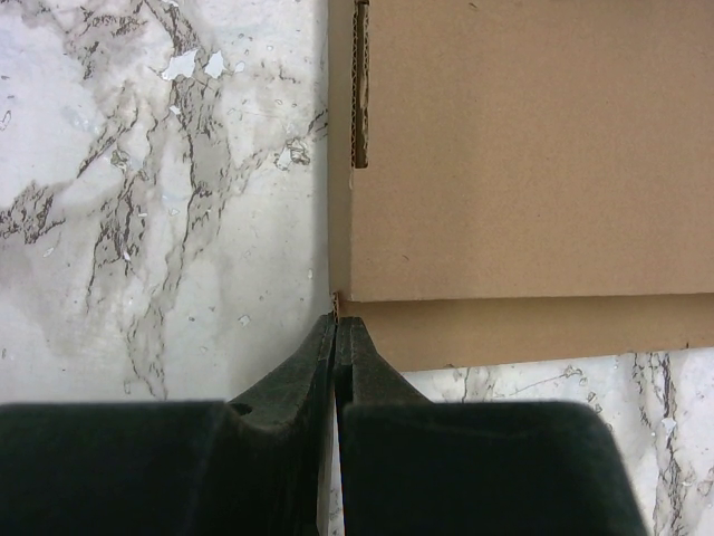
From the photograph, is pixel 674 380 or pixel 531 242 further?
pixel 674 380

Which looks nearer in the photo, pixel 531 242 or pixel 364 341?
pixel 364 341

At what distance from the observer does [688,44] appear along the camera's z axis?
161 millimetres

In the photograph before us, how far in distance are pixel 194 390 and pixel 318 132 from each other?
101mm

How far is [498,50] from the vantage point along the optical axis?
0.141 m

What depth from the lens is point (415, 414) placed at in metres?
0.034

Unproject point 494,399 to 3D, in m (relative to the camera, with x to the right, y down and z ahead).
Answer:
(0.057, 0.054, 0.184)

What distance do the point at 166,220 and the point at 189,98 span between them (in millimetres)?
41

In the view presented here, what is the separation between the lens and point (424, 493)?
1.19 inches

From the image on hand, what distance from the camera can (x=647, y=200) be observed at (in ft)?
0.524

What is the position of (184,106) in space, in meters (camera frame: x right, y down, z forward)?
(-0.058, -0.055, 0.146)

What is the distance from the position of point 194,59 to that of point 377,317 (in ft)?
0.352

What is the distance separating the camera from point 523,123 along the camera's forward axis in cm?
14.4

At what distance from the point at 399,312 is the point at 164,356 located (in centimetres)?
8.2

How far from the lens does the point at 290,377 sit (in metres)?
0.091

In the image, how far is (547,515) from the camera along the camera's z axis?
2.9 cm

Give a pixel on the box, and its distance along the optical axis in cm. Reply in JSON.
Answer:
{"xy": [524, 168], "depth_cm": 14.5}
